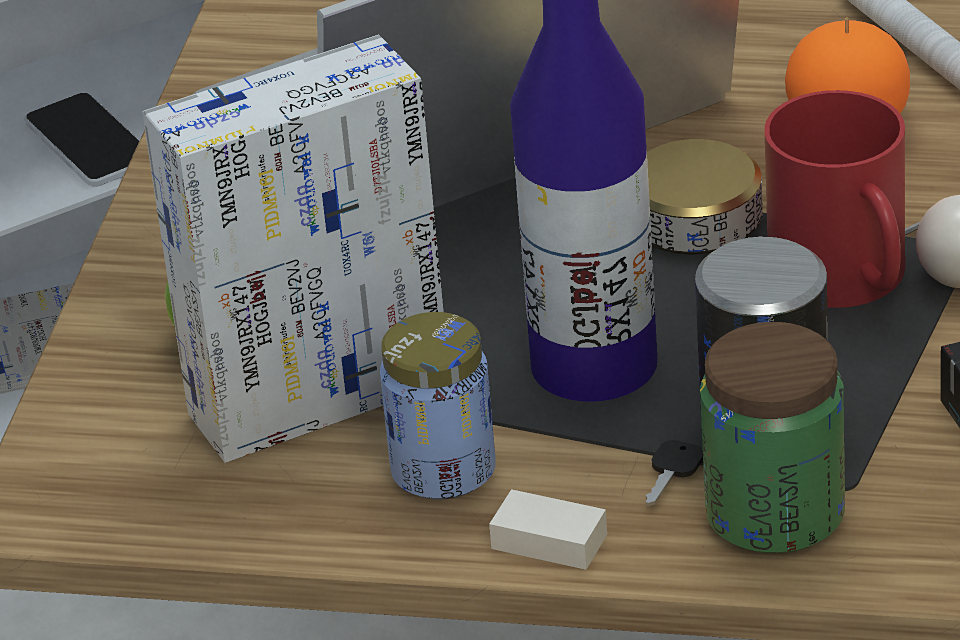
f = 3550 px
### Any idea how far the block at (548, 529) is from the spot at (621, 279)?
a: 0.16 m
b: 0.28 m
a

### how far away is the mug at (840, 189) from the camera in this shot
a: 0.50 m
b: 2.10 m
c: 1.03 m
d: 0.25 m
b

### The block at (548, 529) — depth?
a: 0.24 m
b: 1.97 m
c: 0.98 m
d: 0.48 m
b

### the camera and the jar at (437, 406) less than 4 m apart?
a: No
b: Yes
b

